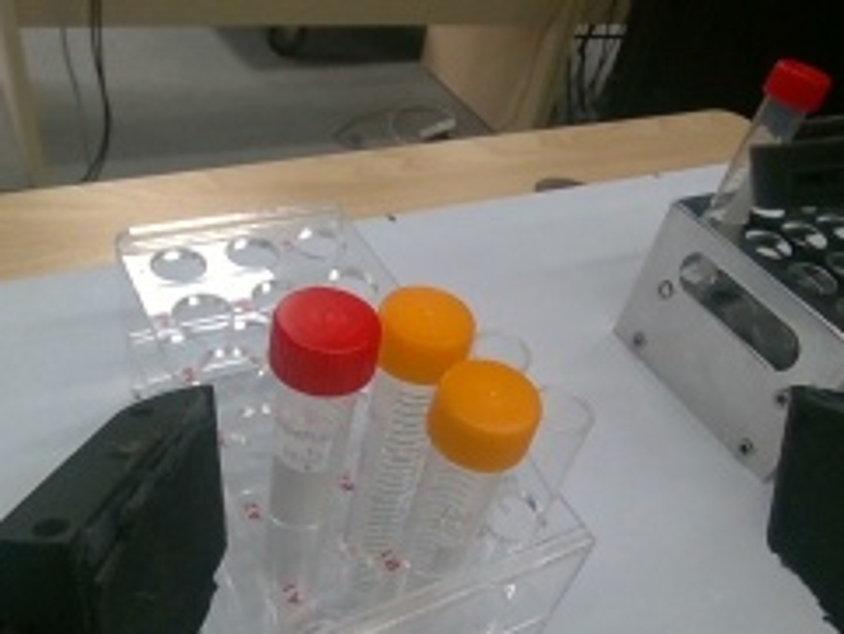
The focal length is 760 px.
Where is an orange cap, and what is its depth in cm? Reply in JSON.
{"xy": [485, 408], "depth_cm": 14.3}
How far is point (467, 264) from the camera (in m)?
0.388
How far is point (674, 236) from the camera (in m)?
0.322
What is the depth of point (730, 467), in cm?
31.9
